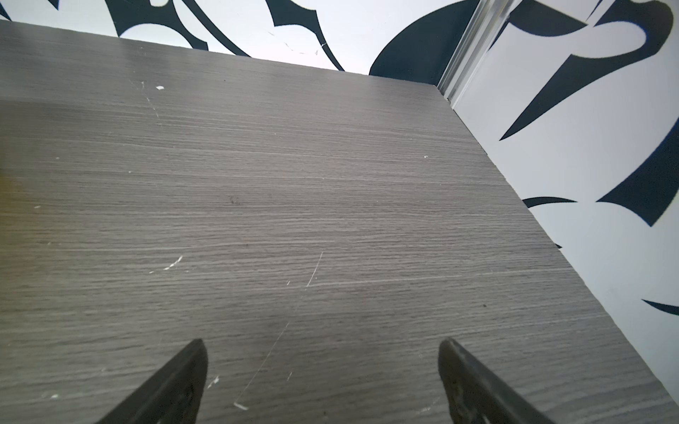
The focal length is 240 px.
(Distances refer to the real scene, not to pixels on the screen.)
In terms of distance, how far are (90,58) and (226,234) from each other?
0.294 metres

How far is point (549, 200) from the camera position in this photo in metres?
0.292

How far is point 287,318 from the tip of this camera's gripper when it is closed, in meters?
0.053

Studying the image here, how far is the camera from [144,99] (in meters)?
0.241

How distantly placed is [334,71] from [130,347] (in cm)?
38.2

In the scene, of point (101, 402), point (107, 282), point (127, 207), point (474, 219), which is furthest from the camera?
point (474, 219)

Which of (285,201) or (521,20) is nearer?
(285,201)

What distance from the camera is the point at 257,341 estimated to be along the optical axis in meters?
0.130

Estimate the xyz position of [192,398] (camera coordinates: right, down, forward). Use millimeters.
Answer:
(-47, 60, 81)

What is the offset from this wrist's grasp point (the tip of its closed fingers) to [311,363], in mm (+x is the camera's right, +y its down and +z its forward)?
(-9, 27, 35)

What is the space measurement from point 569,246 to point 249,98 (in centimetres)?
40.3

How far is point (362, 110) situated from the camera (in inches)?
12.39

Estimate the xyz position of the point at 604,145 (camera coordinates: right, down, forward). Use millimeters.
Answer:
(283, -63, 245)

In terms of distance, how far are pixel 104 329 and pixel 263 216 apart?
10.2cm

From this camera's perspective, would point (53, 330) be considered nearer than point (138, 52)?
Yes

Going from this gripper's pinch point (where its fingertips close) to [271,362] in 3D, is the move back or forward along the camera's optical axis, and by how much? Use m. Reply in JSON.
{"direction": "forward", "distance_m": 0.031}

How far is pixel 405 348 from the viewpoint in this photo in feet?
0.470

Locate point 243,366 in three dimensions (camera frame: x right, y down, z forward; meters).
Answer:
(-0.044, 0.075, 0.122)

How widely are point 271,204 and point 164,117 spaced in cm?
14.3

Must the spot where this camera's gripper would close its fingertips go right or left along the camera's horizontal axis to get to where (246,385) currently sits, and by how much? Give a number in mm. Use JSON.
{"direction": "left", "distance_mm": 40}

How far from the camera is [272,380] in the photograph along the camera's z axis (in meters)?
0.121

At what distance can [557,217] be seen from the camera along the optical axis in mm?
284

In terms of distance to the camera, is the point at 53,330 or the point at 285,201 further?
the point at 285,201

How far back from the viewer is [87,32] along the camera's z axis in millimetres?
324

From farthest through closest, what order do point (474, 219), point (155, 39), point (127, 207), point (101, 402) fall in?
point (155, 39), point (474, 219), point (127, 207), point (101, 402)

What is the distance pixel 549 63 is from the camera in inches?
11.50

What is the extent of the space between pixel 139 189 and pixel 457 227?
0.261 meters
